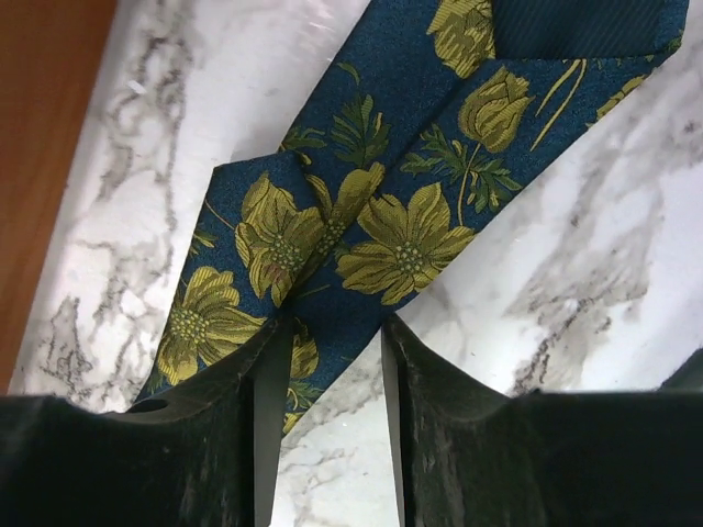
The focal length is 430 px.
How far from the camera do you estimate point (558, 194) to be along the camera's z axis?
0.13 meters

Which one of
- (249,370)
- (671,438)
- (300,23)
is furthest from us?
(300,23)

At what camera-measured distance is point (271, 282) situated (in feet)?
0.45

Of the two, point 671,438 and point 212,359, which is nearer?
point 671,438

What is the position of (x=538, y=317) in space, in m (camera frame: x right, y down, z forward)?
(0.064, 0.018, 0.150)

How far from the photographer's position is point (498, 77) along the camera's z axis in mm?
115

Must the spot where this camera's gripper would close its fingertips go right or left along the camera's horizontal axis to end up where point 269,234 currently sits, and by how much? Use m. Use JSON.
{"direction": "left", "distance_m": 0.020}

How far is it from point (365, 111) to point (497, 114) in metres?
0.04

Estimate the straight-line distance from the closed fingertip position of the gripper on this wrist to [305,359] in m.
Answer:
0.02

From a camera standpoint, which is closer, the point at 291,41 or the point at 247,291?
the point at 291,41

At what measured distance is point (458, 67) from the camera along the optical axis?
0.12 m

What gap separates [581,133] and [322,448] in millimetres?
149

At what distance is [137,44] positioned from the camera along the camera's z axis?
0.12 meters

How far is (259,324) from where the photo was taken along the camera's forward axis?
141 mm

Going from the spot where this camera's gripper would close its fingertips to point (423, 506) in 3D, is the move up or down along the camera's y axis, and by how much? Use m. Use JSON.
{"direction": "down", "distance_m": 0.021}

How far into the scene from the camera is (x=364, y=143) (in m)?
0.12

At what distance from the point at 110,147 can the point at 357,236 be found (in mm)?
80

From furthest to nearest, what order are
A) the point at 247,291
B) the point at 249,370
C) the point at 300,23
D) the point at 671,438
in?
1. the point at 247,291
2. the point at 300,23
3. the point at 249,370
4. the point at 671,438

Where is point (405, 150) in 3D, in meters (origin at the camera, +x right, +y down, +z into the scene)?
(0.015, -0.033, 0.123)

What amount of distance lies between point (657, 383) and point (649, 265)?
0.05 meters

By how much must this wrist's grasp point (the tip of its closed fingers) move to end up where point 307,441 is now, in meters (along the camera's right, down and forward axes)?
(-0.014, 0.053, 0.028)

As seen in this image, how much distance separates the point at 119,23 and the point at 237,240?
0.07 metres

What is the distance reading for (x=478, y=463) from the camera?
0.05 metres

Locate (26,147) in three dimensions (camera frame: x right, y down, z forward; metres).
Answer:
(-0.084, -0.030, 0.108)

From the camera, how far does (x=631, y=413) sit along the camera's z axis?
0.106 feet

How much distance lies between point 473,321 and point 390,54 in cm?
9.0

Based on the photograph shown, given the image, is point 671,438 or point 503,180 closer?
point 671,438
